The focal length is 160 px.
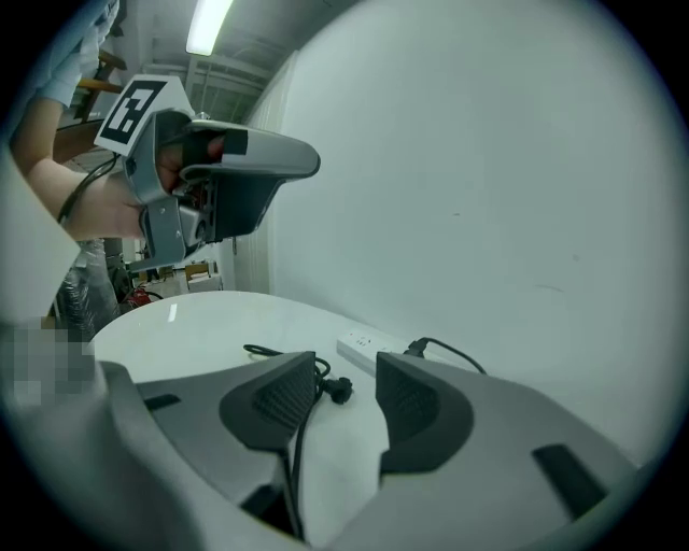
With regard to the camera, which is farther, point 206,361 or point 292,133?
point 292,133

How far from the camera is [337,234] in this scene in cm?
36.5

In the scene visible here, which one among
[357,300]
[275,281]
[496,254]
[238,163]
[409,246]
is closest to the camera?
[238,163]

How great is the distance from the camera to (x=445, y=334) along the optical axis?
0.241 m

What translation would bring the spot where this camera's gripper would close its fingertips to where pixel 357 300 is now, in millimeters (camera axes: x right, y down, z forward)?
(34, 11, 253)

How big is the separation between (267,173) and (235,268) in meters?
1.222

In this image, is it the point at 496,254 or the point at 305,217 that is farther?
the point at 305,217

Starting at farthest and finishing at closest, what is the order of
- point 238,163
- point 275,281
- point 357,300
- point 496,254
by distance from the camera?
point 275,281, point 357,300, point 496,254, point 238,163

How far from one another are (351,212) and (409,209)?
0.125 m

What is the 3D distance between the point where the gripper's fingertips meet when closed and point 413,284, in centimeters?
21.3

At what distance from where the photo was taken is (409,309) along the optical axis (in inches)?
11.23

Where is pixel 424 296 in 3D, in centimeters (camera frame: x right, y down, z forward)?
(13.6, 4.2, 26.3)

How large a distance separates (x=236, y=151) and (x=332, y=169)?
0.328 metres

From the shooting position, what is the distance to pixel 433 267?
24.5 cm

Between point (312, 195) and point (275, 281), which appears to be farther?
point (275, 281)

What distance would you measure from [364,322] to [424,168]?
1.053 ft

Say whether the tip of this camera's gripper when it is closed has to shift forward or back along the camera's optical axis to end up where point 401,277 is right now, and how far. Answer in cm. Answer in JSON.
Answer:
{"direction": "forward", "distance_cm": 18.2}

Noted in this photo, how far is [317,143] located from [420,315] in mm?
491

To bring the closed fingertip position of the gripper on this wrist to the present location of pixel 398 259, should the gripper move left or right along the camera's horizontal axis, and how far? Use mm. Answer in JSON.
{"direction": "right", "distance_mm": 102}

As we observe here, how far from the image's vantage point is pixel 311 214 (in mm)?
418

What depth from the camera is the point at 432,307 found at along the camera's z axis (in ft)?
0.837

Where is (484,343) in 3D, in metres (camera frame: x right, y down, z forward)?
(0.214, 0.110, 0.194)

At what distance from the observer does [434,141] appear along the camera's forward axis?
19.8 centimetres

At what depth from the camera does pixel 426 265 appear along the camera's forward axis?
0.825 ft

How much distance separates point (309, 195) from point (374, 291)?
1.011 ft

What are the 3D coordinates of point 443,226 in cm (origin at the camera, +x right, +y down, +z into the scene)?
(14.7, -7.0, 22.1)

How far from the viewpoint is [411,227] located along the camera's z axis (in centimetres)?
25.5
